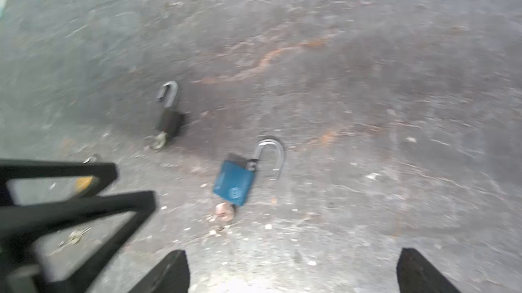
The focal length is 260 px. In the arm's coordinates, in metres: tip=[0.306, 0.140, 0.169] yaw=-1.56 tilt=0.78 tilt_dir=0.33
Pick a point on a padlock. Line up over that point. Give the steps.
Padlock: at (235, 182)
Where the gripper would land: (342, 225)
Error right in the picture ≈ -0.107 m
Error up in the picture ≈ 0.037 m
Picture right, in the arm's axes = (cos(yaw), sin(yaw)) = (cos(-1.56), sin(-1.56)) = (0.011, -1.000)
Picture up, in the arm's axes = (-sin(yaw), cos(yaw)) = (1.000, 0.011)
Move = error right * picture right + error up * picture up = -0.107 * (0.011, -1.000) + 0.037 * (1.000, 0.011) = (0.036, 0.107) m
Target = tip + move = (0.306, 0.140) + (0.036, 0.107) = (0.342, 0.247) m
Length of the move = sqrt(0.036^2 + 0.107^2) = 0.113 m
Lined up already (within 0.02 m)? 0.113 >= 0.02, so no
